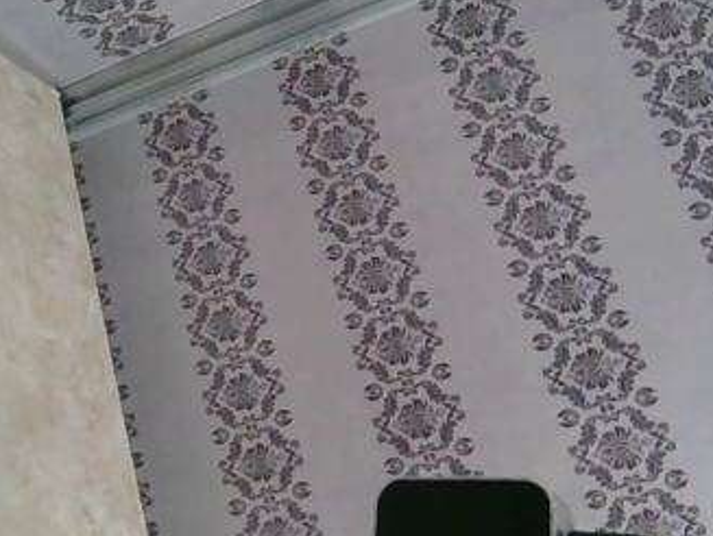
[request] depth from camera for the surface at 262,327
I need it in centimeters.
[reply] ~71.2 centimeters
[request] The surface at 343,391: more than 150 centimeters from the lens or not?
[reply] no
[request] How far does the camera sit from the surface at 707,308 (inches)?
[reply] ~25.3 inches
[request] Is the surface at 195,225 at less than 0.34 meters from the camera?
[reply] no
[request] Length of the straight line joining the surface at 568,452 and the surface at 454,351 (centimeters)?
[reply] ~11.0 centimeters
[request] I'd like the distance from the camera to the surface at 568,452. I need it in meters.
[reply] ~0.640 meters
